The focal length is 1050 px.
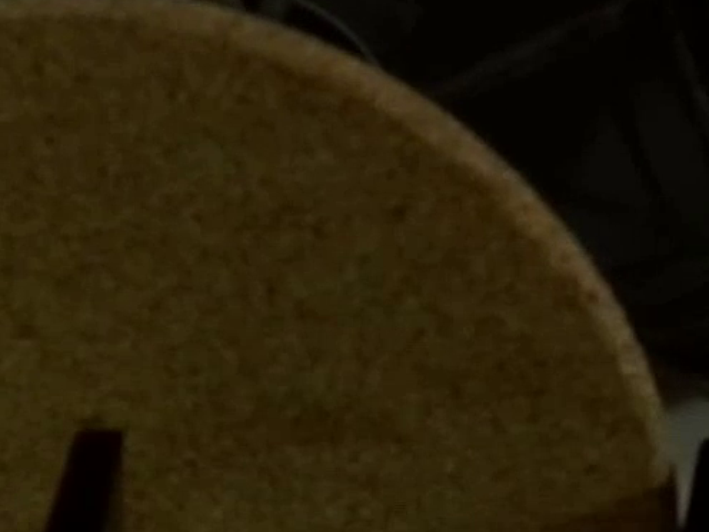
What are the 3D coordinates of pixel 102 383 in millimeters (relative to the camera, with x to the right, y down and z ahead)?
(-43, 20, 174)

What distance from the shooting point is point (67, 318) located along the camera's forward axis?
0.556ft

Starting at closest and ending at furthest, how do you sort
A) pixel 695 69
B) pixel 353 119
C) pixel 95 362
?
pixel 353 119
pixel 95 362
pixel 695 69

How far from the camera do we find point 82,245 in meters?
0.163

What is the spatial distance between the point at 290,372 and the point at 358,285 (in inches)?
0.76

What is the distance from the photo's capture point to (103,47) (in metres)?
0.149

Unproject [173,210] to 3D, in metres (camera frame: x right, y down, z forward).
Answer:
(-0.027, -0.008, 0.158)

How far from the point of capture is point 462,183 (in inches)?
5.85

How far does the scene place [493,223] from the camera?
0.491 feet

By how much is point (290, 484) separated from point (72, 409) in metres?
0.040

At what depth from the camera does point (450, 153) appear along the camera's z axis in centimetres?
14.8

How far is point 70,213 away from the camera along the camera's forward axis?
161mm

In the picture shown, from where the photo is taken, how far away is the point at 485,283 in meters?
0.153

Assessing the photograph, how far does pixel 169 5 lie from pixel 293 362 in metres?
0.057

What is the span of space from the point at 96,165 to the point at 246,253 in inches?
1.04

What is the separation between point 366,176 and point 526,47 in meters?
0.116

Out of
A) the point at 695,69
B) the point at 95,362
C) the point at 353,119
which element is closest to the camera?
the point at 353,119

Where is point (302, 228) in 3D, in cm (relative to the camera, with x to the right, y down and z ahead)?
(-0.8, -0.5, 15.5)

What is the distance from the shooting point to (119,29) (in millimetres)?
148

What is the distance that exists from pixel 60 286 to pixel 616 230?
160 mm

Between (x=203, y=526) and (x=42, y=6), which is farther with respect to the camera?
(x=203, y=526)

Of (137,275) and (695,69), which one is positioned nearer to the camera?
(137,275)
